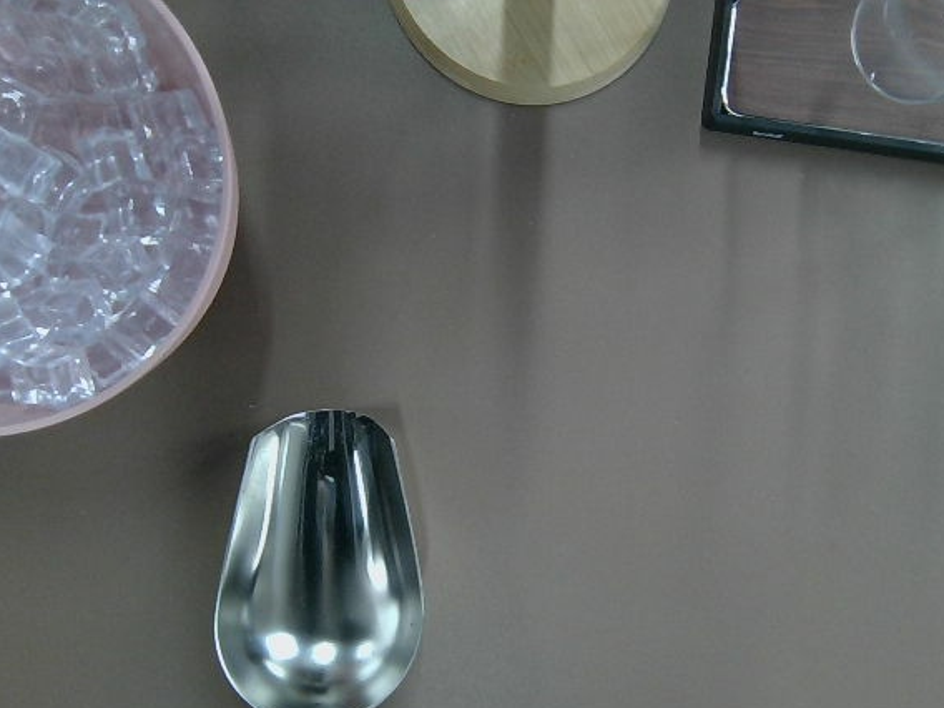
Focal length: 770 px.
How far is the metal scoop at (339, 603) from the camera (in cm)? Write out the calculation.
Real span ≈ 9.7 cm
Edge pixels: (217, 594), (423, 610)
Apparent span = √((423 - 217)² + (610 - 594)²) = 207 px
Distance = focal length × real span / apparent span = 770 × 9.7 / 207 = 36.1 cm
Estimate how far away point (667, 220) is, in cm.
40.7
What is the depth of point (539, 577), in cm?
41.1
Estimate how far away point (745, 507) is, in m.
0.418
